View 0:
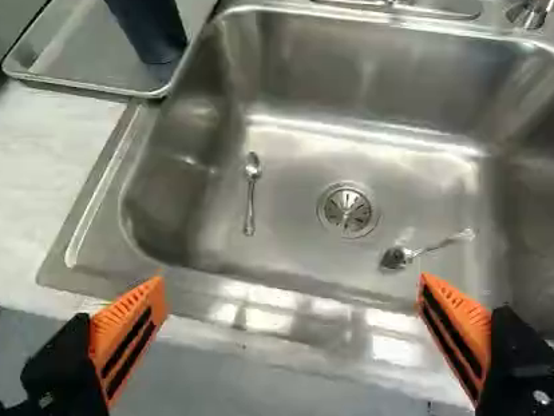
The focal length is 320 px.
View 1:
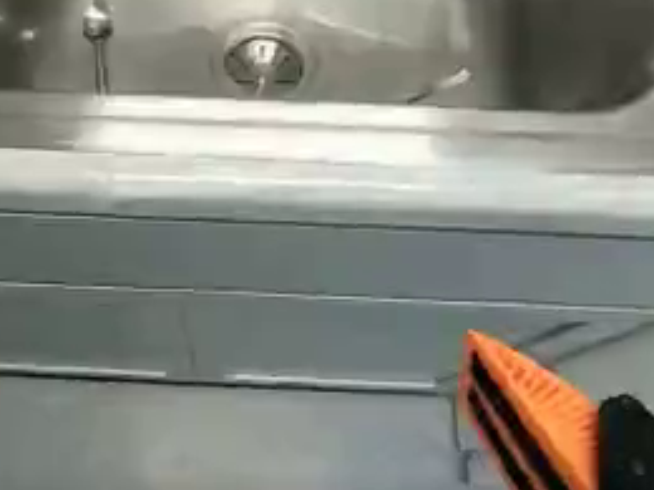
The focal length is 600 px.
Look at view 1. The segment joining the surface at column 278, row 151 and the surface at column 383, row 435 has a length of 929mm.
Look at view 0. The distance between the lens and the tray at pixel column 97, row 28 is 483mm.
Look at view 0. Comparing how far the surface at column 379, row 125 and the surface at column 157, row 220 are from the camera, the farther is the surface at column 379, row 125.
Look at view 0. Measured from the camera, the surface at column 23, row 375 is 105mm away.
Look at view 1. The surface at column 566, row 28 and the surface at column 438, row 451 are 855mm apart.
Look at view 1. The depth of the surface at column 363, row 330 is 670mm.
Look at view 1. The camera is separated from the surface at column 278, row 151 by 365mm.
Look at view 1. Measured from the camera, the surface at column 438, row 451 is 1194mm away.
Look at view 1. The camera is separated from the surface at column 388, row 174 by 370mm.
